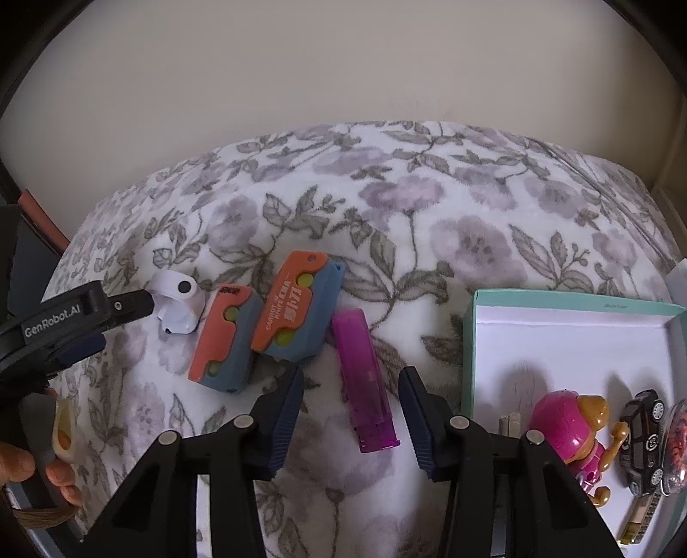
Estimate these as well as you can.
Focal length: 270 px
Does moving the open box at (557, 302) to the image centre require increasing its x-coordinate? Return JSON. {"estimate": "no"}
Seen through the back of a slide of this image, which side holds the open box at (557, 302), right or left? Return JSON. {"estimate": "left"}
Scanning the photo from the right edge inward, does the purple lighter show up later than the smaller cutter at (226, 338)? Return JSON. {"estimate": "no"}
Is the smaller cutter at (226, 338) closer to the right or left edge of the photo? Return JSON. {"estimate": "left"}
